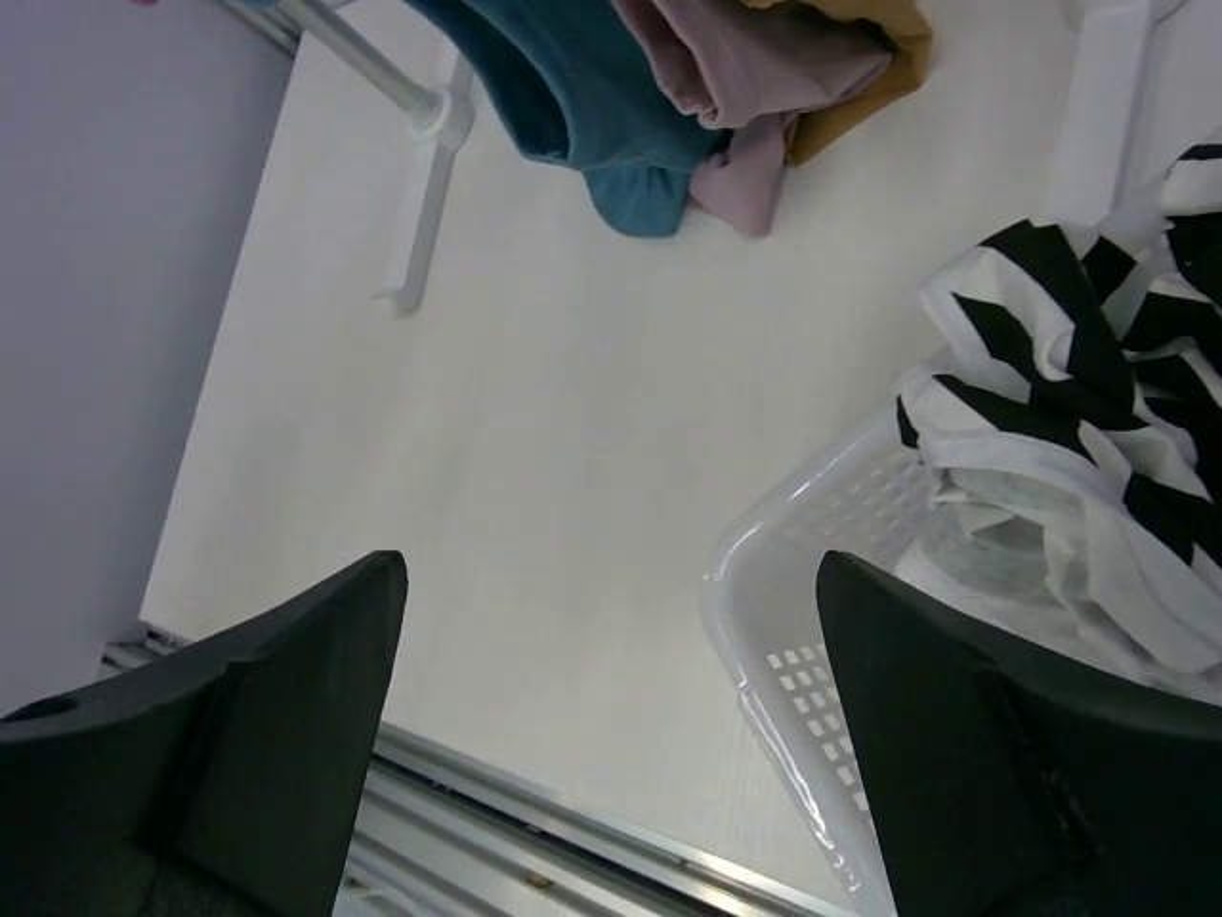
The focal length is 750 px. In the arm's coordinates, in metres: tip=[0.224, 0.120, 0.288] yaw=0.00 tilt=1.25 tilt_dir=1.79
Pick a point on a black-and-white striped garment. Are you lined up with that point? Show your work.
Black-and-white striped garment: at (1079, 392)
Spot straight below the gripper: (918, 648)
Error right in the picture ~ 0.087 m
Error up in the picture ~ 0.063 m
Picture right, in the arm's axes = (cos(yaw), sin(yaw)) = (cos(0.00), sin(0.00)) = (1.000, 0.000)
Picture up, in the arm's axes = (-sin(yaw), cos(yaw)) = (0.000, 1.000)
Move = error right * picture right + error up * picture up = 0.087 * (1.000, 0.000) + 0.063 * (0.000, 1.000) = (0.087, 0.063) m
Target = tip + move = (0.224, 0.120) + (0.087, 0.063) = (0.311, 0.183) m
Distance to move = sqrt(0.087**2 + 0.063**2) = 0.107 m
Lined up (within 0.02 m)? 0.107 >= 0.02, so no
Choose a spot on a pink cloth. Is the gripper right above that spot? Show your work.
Pink cloth: at (745, 67)
Spot straight below the gripper: (918, 648)
Error right in the picture ~ -0.014 m
Error up in the picture ~ 0.251 m
Picture right, in the arm's axes = (cos(yaw), sin(yaw)) = (cos(0.00), sin(0.00)) = (1.000, 0.000)
Picture up, in the arm's axes = (-sin(yaw), cos(yaw)) = (0.000, 1.000)
Move = error right * picture right + error up * picture up = -0.014 * (1.000, 0.000) + 0.251 * (0.000, 1.000) = (-0.014, 0.251) m
Target = tip + move = (0.224, 0.120) + (-0.014, 0.251) = (0.210, 0.371) m
Distance to move = sqrt((-0.014)**2 + 0.251**2) = 0.251 m
Lined up (within 0.02 m)? 0.251 >= 0.02, so no
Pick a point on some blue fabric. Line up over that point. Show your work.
Blue fabric: at (575, 94)
Spot straight below the gripper: (918, 648)
Error right in the picture ~ -0.085 m
Error up in the picture ~ 0.245 m
Picture right, in the arm's axes = (cos(yaw), sin(yaw)) = (cos(0.00), sin(0.00)) = (1.000, 0.000)
Picture up, in the arm's axes = (-sin(yaw), cos(yaw)) = (0.000, 1.000)
Move = error right * picture right + error up * picture up = -0.085 * (1.000, 0.000) + 0.245 * (0.000, 1.000) = (-0.085, 0.245) m
Target = tip + move = (0.224, 0.120) + (-0.085, 0.245) = (0.139, 0.365) m
Distance to move = sqrt((-0.085)**2 + 0.245**2) = 0.259 m
Lined up before the move (within 0.02 m)? 0.259 >= 0.02, so no
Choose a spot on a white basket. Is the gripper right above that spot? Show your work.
White basket: at (860, 497)
Spot straight below the gripper: (918, 648)
Error right in the picture ~ 0.002 m
Error up in the picture ~ 0.058 m
Picture right, in the arm's axes = (cos(yaw), sin(yaw)) = (cos(0.00), sin(0.00)) = (1.000, 0.000)
Picture up, in the arm's axes = (-sin(yaw), cos(yaw)) = (0.000, 1.000)
Move = error right * picture right + error up * picture up = 0.002 * (1.000, 0.000) + 0.058 * (0.000, 1.000) = (0.002, 0.058) m
Target = tip + move = (0.224, 0.120) + (0.002, 0.058) = (0.226, 0.178) m
Distance to move = sqrt(0.002**2 + 0.058**2) = 0.058 m
Lined up (within 0.02 m)? 0.058 >= 0.02, so no
